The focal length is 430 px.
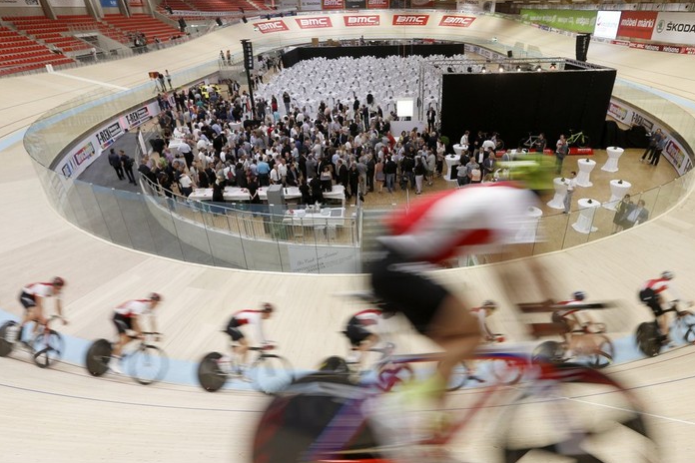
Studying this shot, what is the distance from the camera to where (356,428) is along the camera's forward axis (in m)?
1.87

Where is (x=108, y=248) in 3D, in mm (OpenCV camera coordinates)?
(-4066, 316, 7577)

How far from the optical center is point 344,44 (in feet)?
124

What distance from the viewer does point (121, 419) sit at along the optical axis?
3.83 meters

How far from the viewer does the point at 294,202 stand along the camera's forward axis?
1021 cm

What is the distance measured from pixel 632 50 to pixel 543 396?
2864 cm

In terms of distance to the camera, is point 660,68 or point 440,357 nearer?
point 440,357

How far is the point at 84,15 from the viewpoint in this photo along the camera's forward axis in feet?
108

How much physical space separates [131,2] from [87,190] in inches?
1644

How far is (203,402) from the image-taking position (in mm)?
4336

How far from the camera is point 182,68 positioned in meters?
25.7

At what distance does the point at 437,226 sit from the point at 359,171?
9779mm

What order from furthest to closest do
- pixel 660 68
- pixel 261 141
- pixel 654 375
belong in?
1. pixel 660 68
2. pixel 261 141
3. pixel 654 375

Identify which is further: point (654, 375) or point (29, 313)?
point (29, 313)

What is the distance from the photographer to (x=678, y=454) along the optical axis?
2.59 meters

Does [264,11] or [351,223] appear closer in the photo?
[351,223]

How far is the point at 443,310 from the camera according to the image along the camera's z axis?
1856 mm

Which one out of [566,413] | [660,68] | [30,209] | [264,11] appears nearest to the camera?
[566,413]

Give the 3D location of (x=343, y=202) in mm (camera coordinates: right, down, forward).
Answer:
(-81, -654, 9874)

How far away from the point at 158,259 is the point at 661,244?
8.16m

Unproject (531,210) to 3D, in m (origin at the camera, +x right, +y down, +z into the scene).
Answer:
(0.88, -0.10, 2.01)

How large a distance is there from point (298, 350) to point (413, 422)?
141 inches

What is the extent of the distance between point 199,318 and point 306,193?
4663 mm
